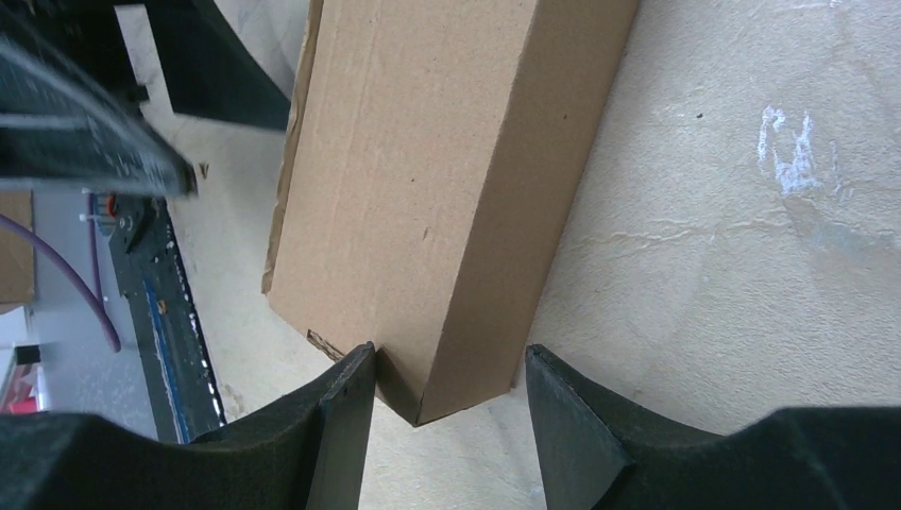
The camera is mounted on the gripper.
(1) How far ahead of the fingertips, in the direction they point, is the box seen at (452, 89)?
A. 128 mm
B. 22 mm
C. 40 mm
D. 72 mm
Solution: C
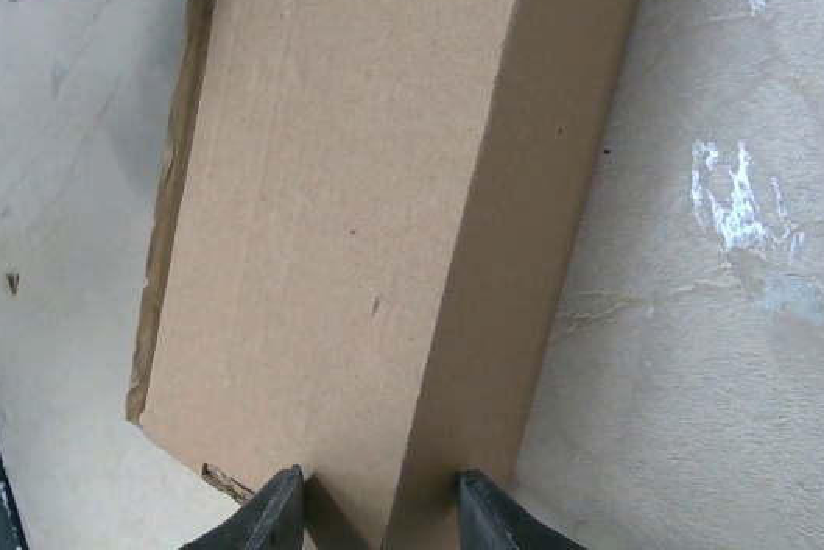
(2) How far ahead of the fingertips, in the direction they point, is the box seen at (391, 97)?
A. 70 mm
B. 107 mm
C. 46 mm
Solution: C
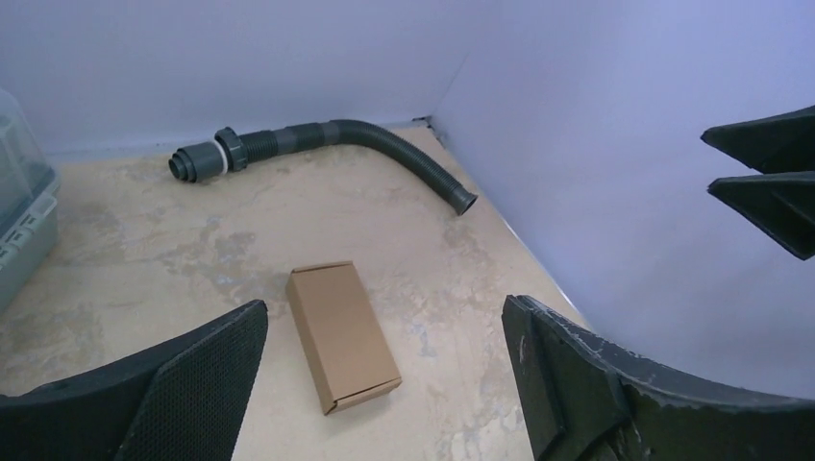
(3) How far ahead of the fingertips, in the direction they point, is the box seen at (355, 372)?
A. 255 mm
B. 62 mm
C. 125 mm
Solution: C
